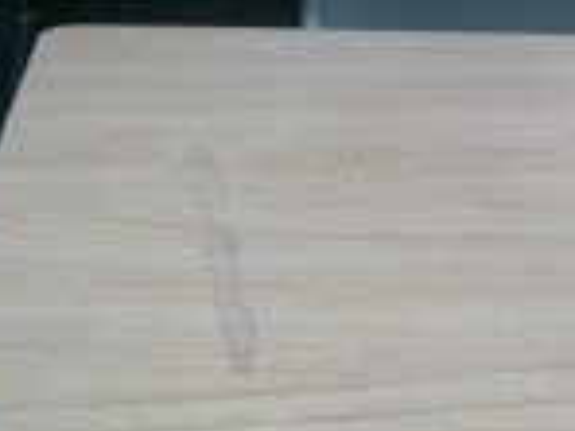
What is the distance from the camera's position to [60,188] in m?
0.311

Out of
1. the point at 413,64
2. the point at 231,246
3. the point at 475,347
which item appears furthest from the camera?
the point at 413,64

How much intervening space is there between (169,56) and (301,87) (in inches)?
3.27

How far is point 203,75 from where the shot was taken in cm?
43.4

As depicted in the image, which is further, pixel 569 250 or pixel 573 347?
pixel 569 250

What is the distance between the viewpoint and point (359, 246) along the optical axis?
285mm

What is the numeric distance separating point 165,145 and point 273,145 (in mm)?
46

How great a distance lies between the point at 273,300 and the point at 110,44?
0.271 meters

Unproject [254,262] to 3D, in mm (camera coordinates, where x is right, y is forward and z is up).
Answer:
(-11, 271, -15)

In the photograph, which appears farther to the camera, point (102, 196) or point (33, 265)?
point (102, 196)

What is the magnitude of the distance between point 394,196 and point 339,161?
1.44 inches

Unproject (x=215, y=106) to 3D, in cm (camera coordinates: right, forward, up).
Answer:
(-3.4, 39.7, 5.1)

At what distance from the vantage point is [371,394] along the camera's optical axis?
0.709ft

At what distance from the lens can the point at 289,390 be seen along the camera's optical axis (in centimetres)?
21.6

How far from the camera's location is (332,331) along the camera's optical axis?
0.787ft

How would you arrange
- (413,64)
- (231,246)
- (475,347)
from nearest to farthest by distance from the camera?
(475,347) < (231,246) < (413,64)

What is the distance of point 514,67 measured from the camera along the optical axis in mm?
477

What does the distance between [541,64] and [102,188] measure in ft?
0.939

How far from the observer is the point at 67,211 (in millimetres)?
295

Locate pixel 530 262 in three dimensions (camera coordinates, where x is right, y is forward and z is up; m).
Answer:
(0.081, 0.280, -0.015)

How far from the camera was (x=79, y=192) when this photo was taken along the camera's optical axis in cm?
31.0

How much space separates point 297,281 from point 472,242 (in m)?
0.068

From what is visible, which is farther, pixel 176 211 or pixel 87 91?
pixel 87 91
